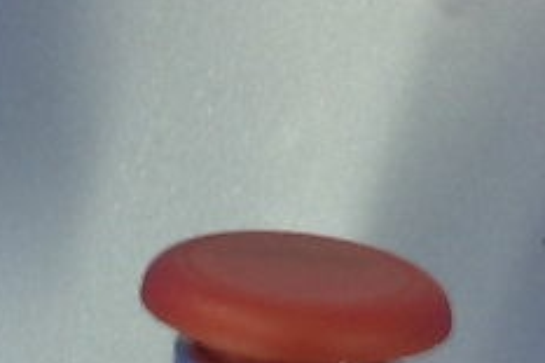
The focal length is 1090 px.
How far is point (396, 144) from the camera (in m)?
0.237
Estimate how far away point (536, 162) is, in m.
0.237
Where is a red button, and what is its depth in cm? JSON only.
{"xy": [272, 300], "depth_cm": 13.9}
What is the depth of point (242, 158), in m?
0.239
